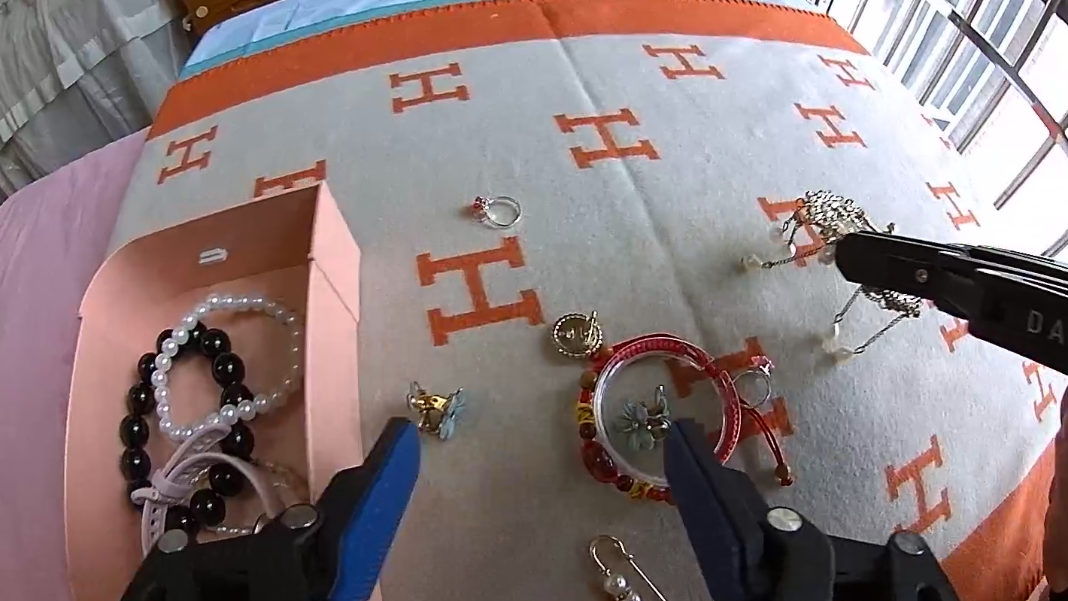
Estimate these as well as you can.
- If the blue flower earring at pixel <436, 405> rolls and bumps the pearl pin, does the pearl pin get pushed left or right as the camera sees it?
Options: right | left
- right
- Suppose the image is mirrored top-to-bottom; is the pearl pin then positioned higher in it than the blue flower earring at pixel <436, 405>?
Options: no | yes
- yes
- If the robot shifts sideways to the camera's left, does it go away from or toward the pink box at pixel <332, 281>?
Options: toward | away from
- toward
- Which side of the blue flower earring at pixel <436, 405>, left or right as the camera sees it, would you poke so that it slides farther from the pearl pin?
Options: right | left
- right
